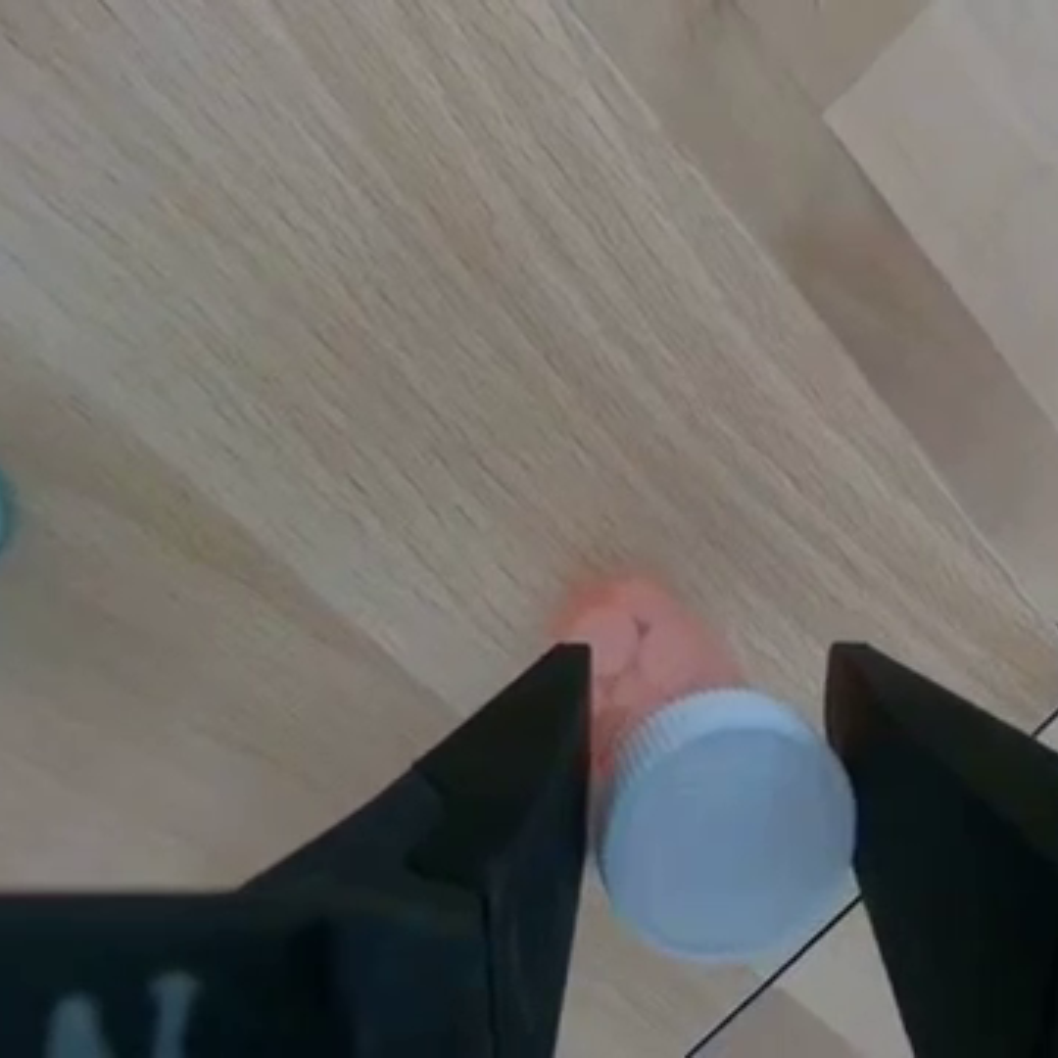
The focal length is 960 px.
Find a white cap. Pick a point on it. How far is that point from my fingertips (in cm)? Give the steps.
Where the fingertips would meet: pixel (725, 690), depth ≈ 10.9 cm
White cap: pixel (727, 824), depth ≈ 9.3 cm
Ahead = object depth − fingertip depth = 9.3 − 10.9 = -1.6 cm
Right of the fingertips ≈ -0.1 cm
Down from the fingertips ≈ 1.1 cm
Straight-line distance = √(ahead² + right² + down²) = √((-1.6)² + (-0.1)² + 1.1²) = 1.9 cm
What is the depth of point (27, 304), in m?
0.126
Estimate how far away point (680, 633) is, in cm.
15.7
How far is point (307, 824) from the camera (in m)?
0.153
